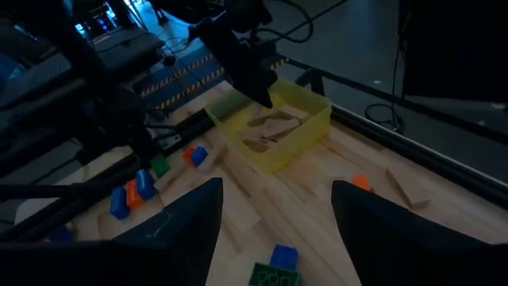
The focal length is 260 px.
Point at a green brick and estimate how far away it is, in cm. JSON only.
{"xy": [159, 165], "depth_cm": 59.0}
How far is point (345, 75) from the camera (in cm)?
219.6
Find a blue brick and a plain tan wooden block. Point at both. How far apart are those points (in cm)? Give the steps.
Blue brick: at (284, 254), depth: about 36.3 cm
Plain tan wooden block: at (413, 193), depth: about 37.8 cm
Difference in the image plane: about 20.9 cm
Depth difference = 37.8 - 36.3 = 1.5 cm
Straight-line distance = sqrt(difference in the image plane^2 + depth difference^2) = sqrt(20.9^2 + 1.5^2) = 21.0 cm
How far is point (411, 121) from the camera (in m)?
1.599
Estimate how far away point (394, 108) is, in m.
1.710
